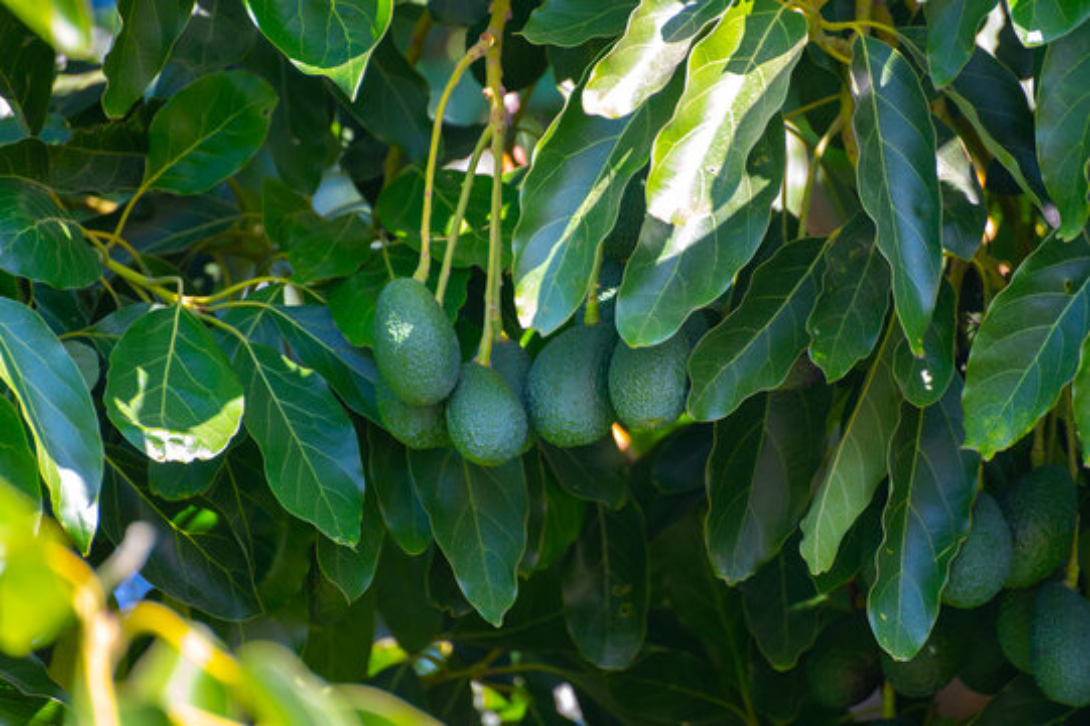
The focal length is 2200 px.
Estimate the real-world distance between the avocado at [416, 343] and the green leaf at [901, 178]. In meters, please. Just the number.
0.4
check: width of the avocado at [416, 343] < 0.081 m? (yes/no)
yes
What depth would a depth sensor at the camera report for the green leaf at [901, 178] (meters)? Just the number.
1.5
Which one is physically bigger: the cluster of avocados at [512, 384], or the avocado at [416, 343]?
cluster of avocados
